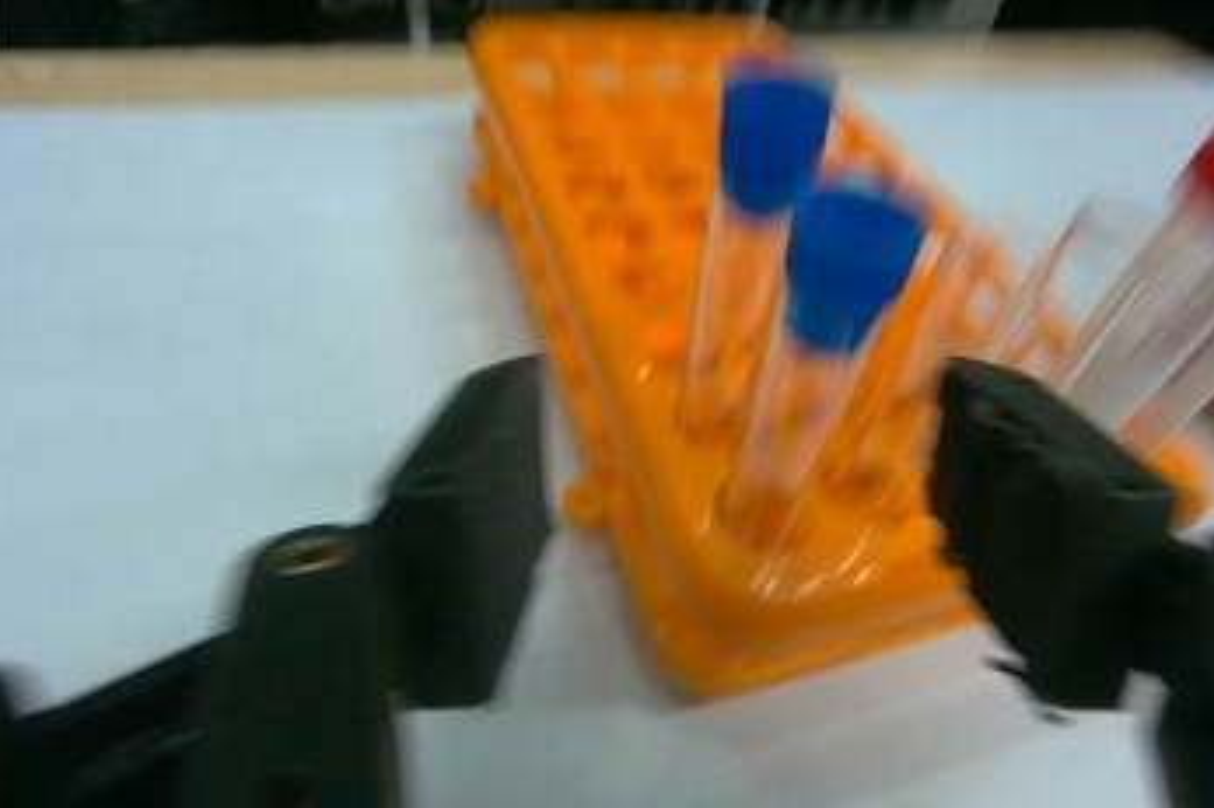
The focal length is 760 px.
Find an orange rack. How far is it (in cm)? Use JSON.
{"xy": [596, 117], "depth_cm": 23.9}
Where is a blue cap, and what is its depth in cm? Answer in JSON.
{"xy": [778, 99], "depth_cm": 10.0}
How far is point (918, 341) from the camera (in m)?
0.185
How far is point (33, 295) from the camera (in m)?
0.216
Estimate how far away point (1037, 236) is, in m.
0.325
